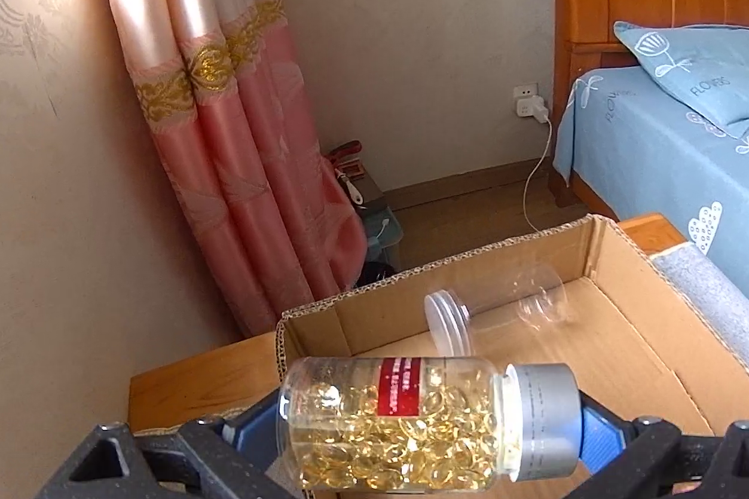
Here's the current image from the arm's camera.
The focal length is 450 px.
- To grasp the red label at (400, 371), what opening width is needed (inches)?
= 0.5
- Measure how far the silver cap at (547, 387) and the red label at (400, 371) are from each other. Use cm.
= 4.3
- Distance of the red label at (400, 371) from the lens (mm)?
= 130
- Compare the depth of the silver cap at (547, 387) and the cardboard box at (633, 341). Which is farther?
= cardboard box
